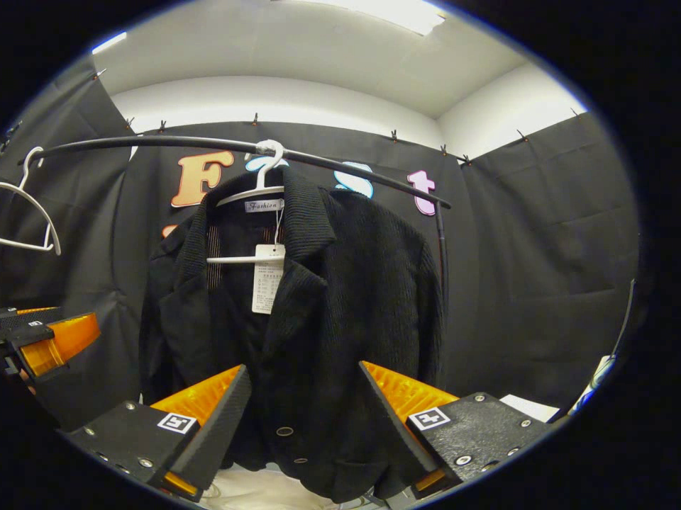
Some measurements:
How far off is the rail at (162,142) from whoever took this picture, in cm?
21.6 cm
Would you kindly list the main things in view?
There is a black jacket with a tag, white hangers, a dark rail, colourful letters, black fabric, ceiling lights and black-and-orange gripper fingers.
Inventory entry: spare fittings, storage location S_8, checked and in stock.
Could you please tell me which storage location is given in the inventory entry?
S_8
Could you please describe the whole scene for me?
A black jacket with a paper tag hangs from a white hanger on a dark rail, in front of black fabric covering the walls. Colourful letters are fixed to the fabric behind it, and gripper fingers with orange parts reach in from the bottom of the view. The ceiling is white with bright lights.
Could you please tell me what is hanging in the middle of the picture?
A black jacket
